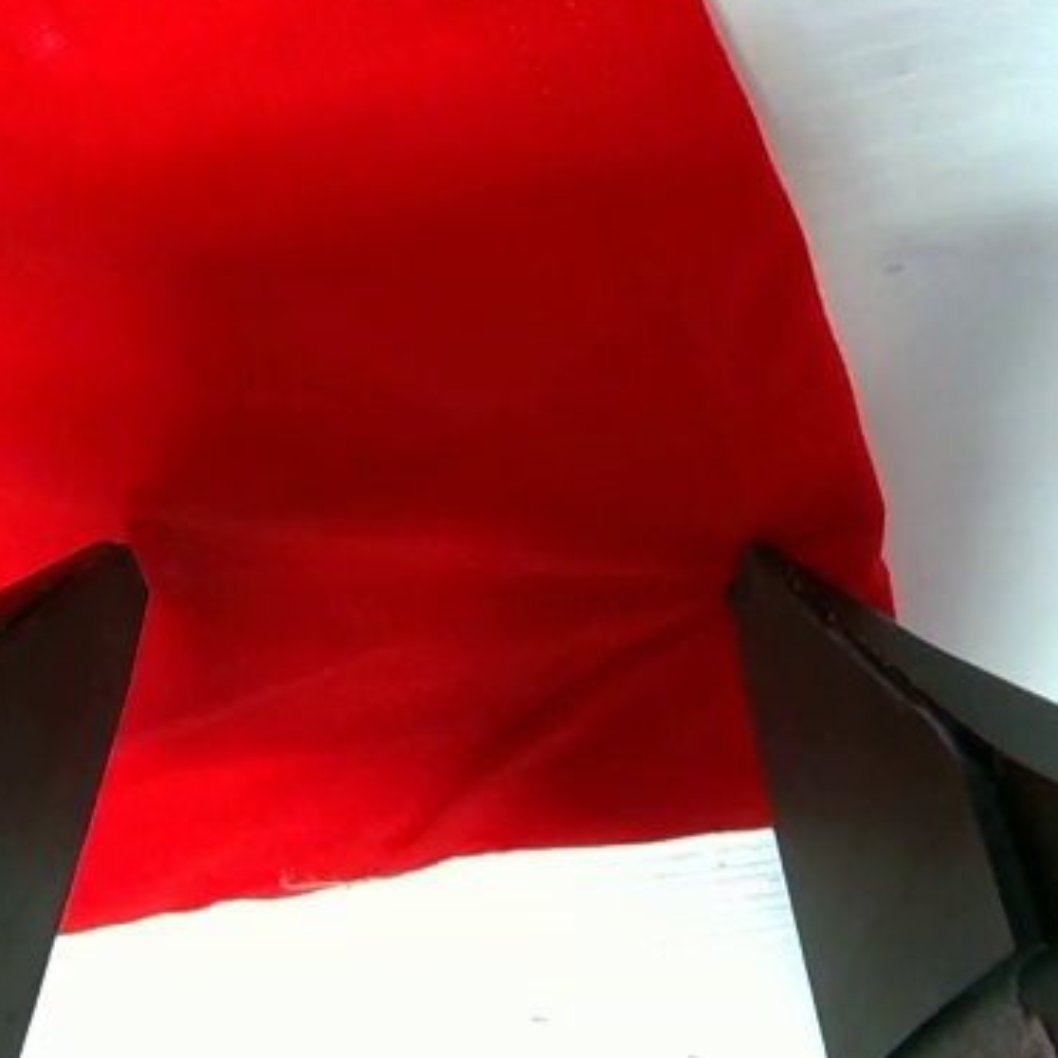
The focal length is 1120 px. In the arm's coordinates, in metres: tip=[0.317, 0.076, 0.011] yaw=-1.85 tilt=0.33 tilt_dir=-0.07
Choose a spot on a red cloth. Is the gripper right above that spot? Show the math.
Red cloth: pixel (220, 163)
Spot straight below the gripper: (437, 576)
Gap right in the image ≈ -0.023 m
Gap up in the image ≈ 0.055 m
Image right, in the arm's axes = (cos(yaw), sin(yaw)) = (cos(-1.85), sin(-1.85)) = (-0.276, -0.961)
Image up, in the arm's axes = (-sin(yaw), cos(yaw)) = (0.961, -0.276)
Move = gap right * image right + gap up * image up = -0.023 * (-0.276, -0.961) + 0.055 * (0.961, -0.276) = (0.059, 0.007) m
Goal = tip + move = (0.317, 0.076) + (0.059, 0.007) = (0.376, 0.083) m
Length of the move = sqrt(0.059^2 + 0.007^2) = 0.059 m
Lined up (within 0.02 m)? 0.059 >= 0.02, so no
